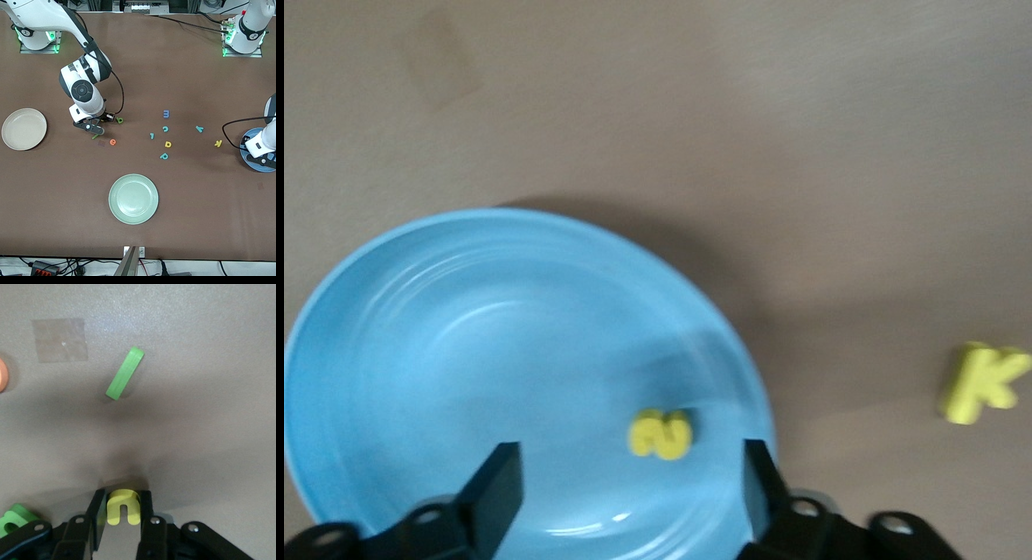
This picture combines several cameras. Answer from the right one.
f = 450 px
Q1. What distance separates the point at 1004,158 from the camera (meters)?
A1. 0.16 m.

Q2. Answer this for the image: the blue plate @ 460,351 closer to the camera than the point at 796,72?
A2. No.

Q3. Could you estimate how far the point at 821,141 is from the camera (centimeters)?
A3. 16 cm.

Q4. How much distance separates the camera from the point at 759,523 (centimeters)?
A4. 12 cm.

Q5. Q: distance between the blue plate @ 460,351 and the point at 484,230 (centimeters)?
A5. 6 cm.

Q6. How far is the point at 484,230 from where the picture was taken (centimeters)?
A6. 17 cm.

